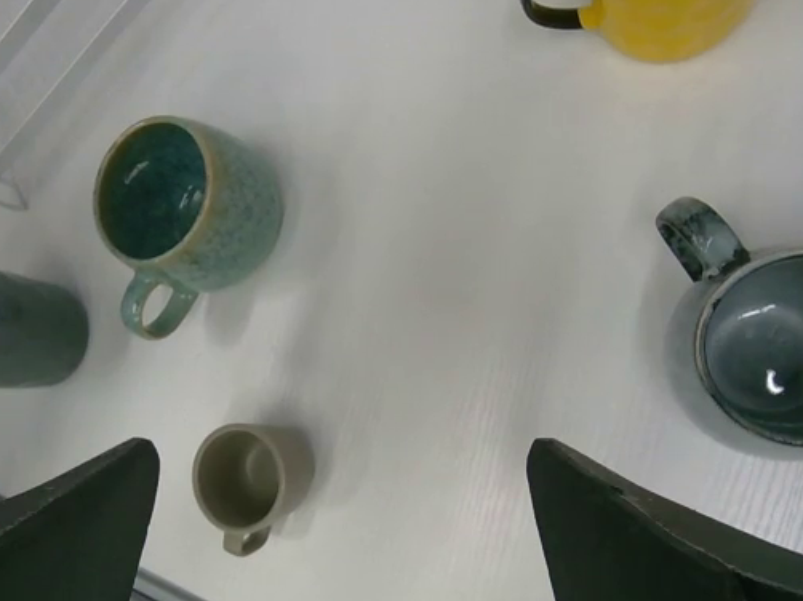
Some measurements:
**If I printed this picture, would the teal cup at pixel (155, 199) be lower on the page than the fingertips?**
No.

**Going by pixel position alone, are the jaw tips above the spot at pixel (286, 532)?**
Yes.

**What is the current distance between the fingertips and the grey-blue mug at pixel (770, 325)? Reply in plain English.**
That's about 26.5 cm.

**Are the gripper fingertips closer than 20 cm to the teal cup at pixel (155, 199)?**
no

